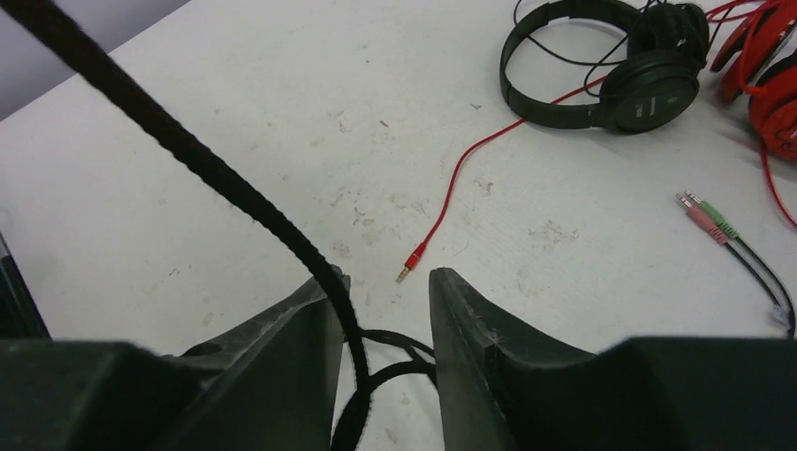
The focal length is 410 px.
Suppose the picture is rotated 360 degrees. Which side of the gripper would the black headphones at (651, 86) then be on, left or right?
Right
If the red headphones at (759, 37) is the target, is a rightward correction in the camera view the wrong move?
No
